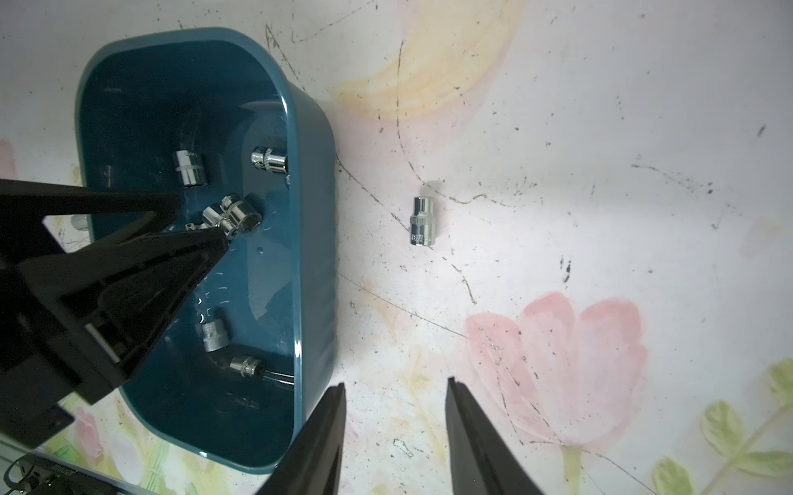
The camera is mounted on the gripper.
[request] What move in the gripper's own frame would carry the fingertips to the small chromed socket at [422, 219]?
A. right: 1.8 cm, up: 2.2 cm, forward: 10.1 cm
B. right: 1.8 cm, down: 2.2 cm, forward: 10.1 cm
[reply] A
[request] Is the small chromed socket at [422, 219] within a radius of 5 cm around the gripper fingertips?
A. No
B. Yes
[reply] A
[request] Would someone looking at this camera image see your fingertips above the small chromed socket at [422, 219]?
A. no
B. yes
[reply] A
